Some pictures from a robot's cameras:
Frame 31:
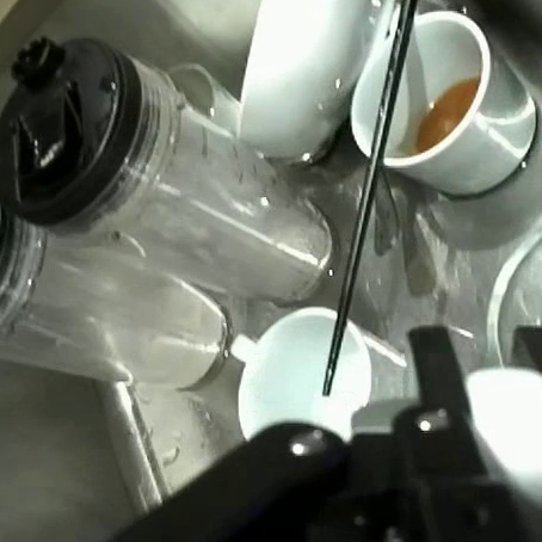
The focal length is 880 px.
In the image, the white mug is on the right.
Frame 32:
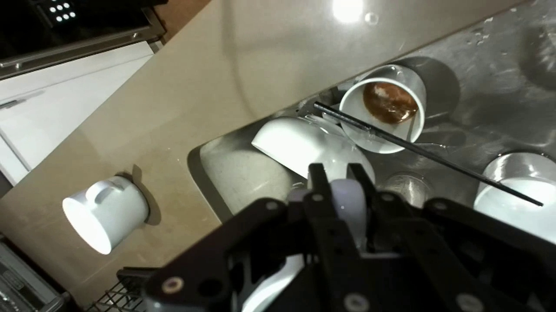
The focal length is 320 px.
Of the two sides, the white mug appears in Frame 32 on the left.
